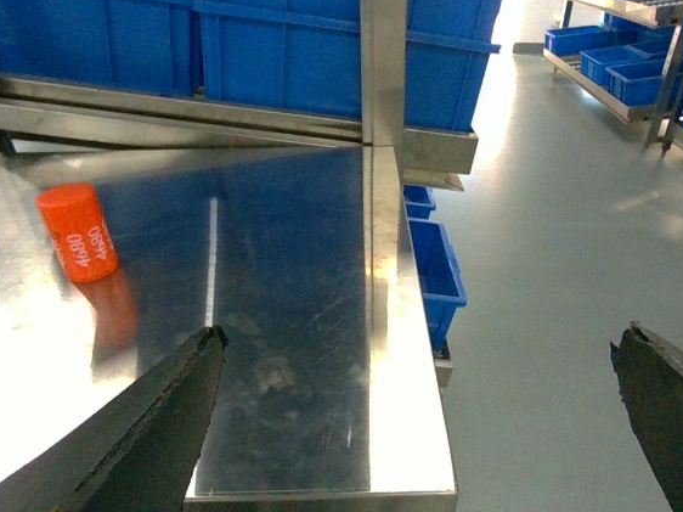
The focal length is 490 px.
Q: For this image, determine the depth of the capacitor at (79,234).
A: 43.9 cm.
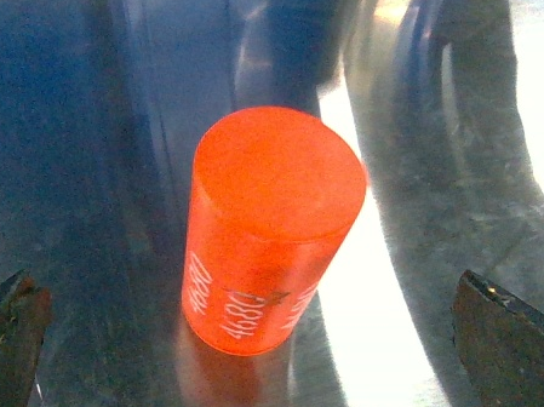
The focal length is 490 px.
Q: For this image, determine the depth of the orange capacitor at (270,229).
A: 12.1 cm.
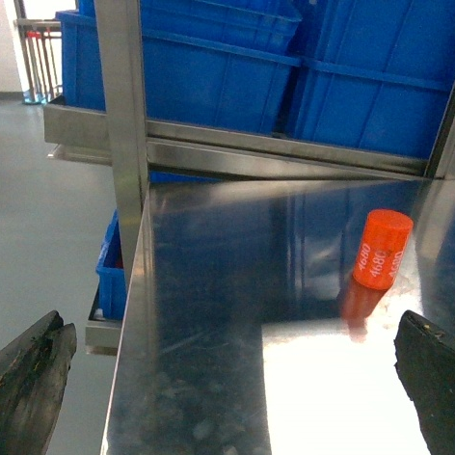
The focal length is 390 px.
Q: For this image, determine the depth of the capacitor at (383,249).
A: 42.6 cm.
